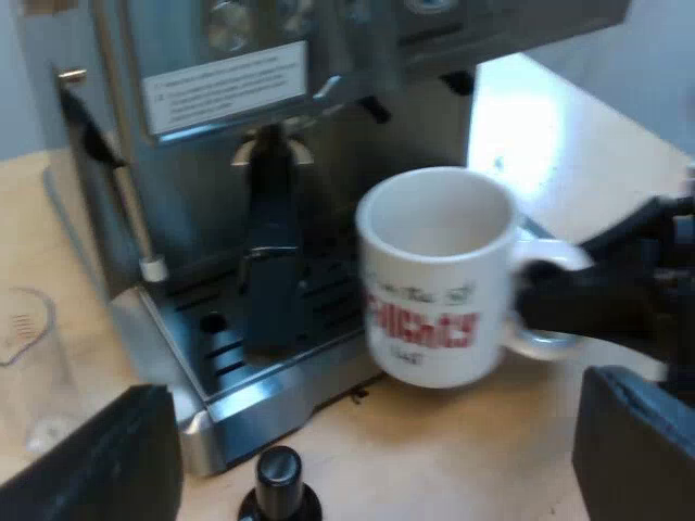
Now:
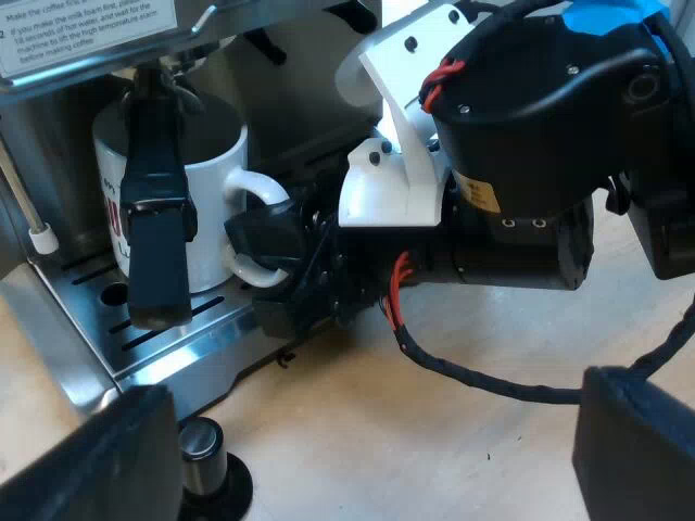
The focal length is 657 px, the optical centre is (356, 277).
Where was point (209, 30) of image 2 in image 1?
[331, 96]
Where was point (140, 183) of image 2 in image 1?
[258, 232]
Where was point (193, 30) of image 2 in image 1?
[317, 96]
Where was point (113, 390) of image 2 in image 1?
[203, 412]
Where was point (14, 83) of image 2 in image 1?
[162, 138]
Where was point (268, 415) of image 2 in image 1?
[340, 449]
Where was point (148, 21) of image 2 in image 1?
[279, 88]
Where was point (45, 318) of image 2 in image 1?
[147, 339]
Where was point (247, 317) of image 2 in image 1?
[329, 353]
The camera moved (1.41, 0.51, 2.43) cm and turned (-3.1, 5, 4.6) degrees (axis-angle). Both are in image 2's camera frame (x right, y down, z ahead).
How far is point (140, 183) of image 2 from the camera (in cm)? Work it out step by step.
Same point in image 1: (258, 232)
Lens distortion: small
With the camera's turn undone = (258, 232) rotated by (3.1, -5, -4.6) degrees = (193, 206)
Shift in x = 193 - 140 = 53 px
Pixels from centre = 193 - 356 = -163 px
Depth = (focal length * move right - pixels from centre * move ahead) / shift = (657 * 1.41 - (-163) * 2.43) / 53 = (926.37 - (-396.09)) / 53 = 1322.46 / 53 = 25.0 cm
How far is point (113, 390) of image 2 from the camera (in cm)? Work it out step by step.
Same point in image 1: (203, 412)
Lens distortion: small
With the camera's turn undone = (203, 412) rotated by (3.1, -5, -4.6) degrees = (153, 392)
Shift in x = 153 - 113 = 40 px
Pixels from centre = 153 - 356 = -203 px
Depth = (focal length * move right - pixels from centre * move ahead) / shift = (657 * 1.41 - (-203) * 2.43) / 40 = (926.37 - (-493.29)) / 40 = 1419.66 / 40 = 35.5 cm
